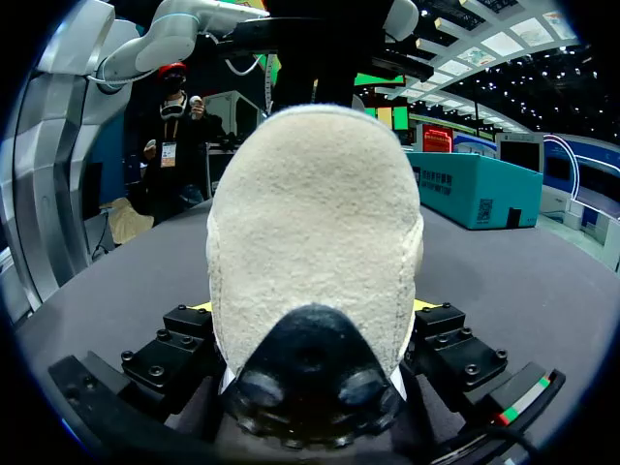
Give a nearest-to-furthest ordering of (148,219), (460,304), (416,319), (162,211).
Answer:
(416,319) → (460,304) → (162,211) → (148,219)

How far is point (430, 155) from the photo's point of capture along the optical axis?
1.428ft

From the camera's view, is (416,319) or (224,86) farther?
(224,86)

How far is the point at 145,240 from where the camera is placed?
26.2cm

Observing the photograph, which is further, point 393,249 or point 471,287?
point 471,287

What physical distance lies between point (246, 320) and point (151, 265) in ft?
0.757

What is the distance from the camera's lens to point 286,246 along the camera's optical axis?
0.173 feet

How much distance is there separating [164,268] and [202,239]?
9.4 centimetres

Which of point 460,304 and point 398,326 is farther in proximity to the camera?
point 460,304

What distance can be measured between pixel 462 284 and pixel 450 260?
0.183ft

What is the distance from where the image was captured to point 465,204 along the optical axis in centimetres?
31.4

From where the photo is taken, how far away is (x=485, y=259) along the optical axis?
201 mm

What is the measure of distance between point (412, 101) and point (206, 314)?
8.809 metres

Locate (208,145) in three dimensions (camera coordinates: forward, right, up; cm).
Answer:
(183.4, -109.8, 80.1)

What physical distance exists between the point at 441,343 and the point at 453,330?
13mm

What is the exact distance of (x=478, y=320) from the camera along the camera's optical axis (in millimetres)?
111

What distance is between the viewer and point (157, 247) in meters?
0.241

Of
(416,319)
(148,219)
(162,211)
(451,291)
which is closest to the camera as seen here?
(416,319)

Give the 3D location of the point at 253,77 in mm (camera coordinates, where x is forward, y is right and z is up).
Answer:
(4589, -1732, 4146)

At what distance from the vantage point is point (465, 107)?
19.138 feet

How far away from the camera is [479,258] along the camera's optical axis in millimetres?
206

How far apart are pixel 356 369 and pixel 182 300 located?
0.163 metres

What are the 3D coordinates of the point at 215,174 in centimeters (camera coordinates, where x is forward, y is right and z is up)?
(202.1, -107.6, 52.2)
